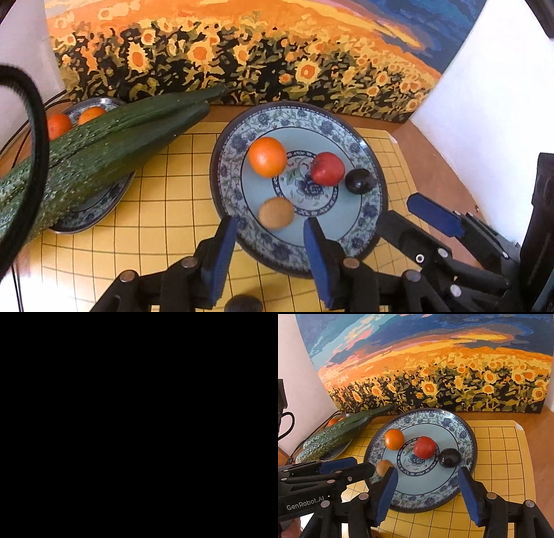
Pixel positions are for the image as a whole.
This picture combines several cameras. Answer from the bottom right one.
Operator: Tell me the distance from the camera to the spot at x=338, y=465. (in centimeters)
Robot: 15.6 centimetres
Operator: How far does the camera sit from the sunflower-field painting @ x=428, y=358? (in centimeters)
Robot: 19.3 centimetres
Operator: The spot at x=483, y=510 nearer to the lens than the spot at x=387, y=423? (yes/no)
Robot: yes
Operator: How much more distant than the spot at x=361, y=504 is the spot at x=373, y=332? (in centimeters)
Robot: 11.4 centimetres
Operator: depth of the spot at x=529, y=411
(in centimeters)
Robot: 18.9 centimetres
